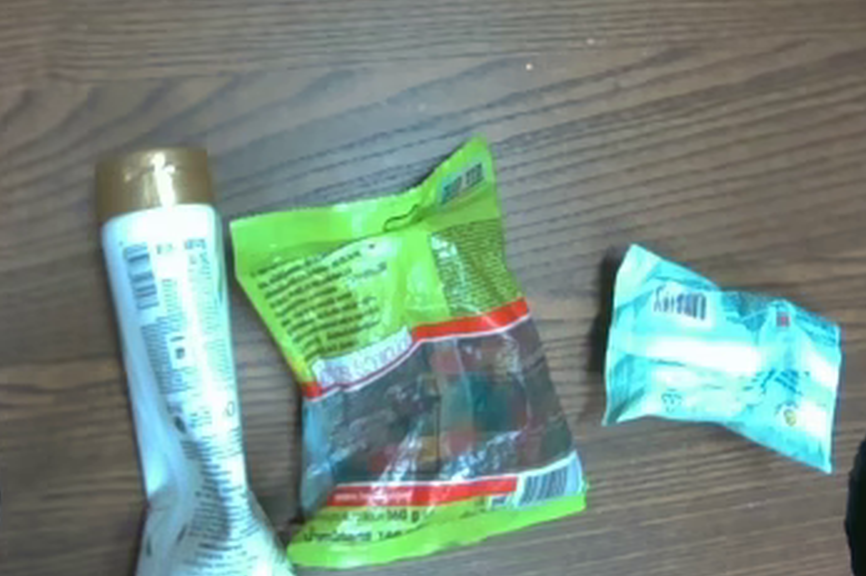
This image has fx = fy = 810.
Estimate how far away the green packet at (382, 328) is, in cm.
35.2
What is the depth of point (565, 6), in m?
0.426
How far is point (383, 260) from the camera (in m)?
0.327
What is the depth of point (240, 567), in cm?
30.2
